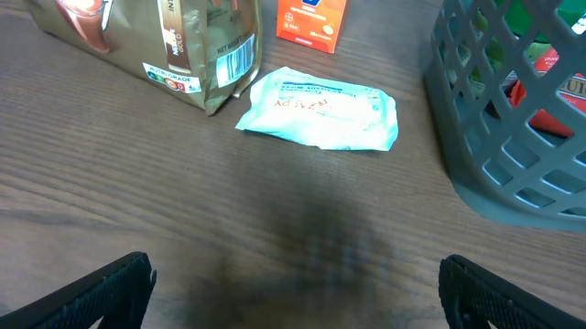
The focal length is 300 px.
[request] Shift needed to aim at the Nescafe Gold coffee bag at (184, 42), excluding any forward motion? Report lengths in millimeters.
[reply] Move 74 millimeters left and 59 millimeters up.
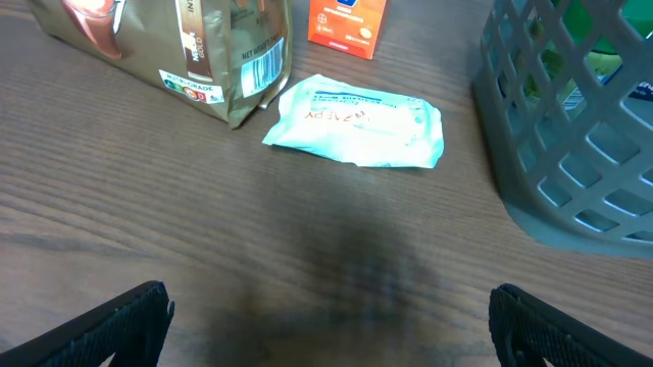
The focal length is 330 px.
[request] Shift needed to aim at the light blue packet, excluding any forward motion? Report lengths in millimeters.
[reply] Move 28 millimeters right and 5 millimeters up.
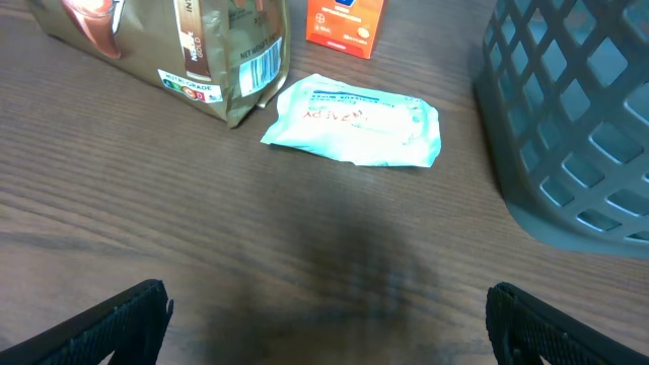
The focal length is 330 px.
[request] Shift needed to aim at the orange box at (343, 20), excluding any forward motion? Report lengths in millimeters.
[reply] Move 15 millimeters right and 74 millimeters up.
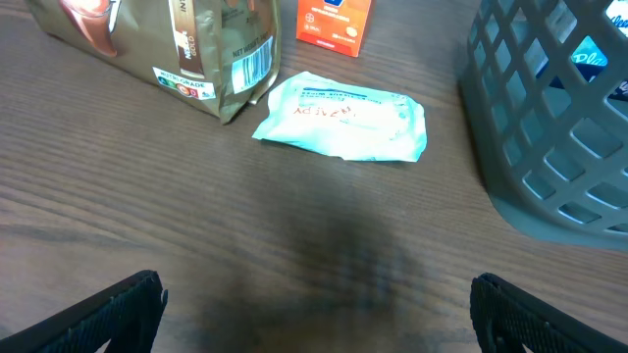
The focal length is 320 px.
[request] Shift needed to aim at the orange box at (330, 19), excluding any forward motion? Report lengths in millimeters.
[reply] Move 13 millimeters right and 75 millimeters up.
